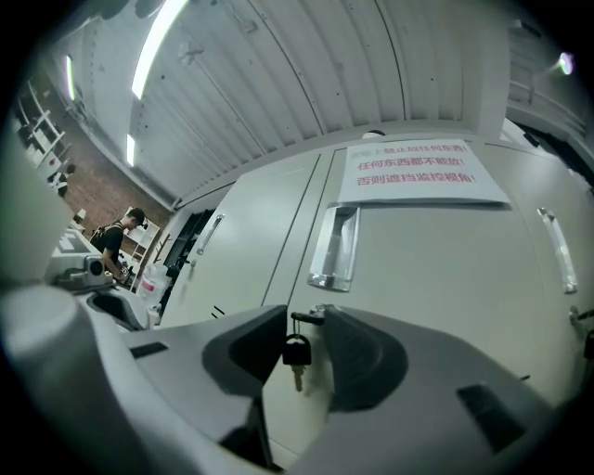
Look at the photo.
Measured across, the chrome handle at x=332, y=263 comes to 4.2 centimetres.
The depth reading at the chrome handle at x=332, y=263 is 13.6 centimetres.
